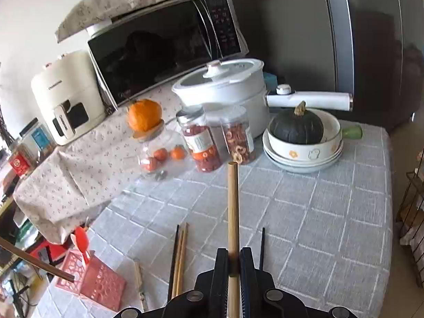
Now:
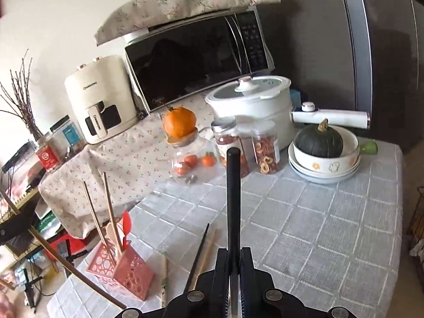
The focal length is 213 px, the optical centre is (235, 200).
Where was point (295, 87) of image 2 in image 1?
[271, 71]
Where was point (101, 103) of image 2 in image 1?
[67, 102]
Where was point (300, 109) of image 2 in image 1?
[275, 92]
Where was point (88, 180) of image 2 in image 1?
[61, 183]
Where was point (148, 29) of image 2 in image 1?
[111, 20]
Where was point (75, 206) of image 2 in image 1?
[51, 212]
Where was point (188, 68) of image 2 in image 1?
[154, 57]
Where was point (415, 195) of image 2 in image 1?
[404, 181]
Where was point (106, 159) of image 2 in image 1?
[76, 160]
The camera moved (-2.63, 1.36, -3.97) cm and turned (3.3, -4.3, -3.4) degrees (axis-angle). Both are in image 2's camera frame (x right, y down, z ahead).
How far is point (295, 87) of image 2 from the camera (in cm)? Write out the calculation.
Same point in image 1: (271, 71)
Lens distortion: too large to triangulate
Depth ≈ 81.3 cm
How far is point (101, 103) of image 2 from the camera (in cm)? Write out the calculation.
Same point in image 1: (67, 102)
Lens distortion: too large to triangulate
Depth ≈ 55.4 cm
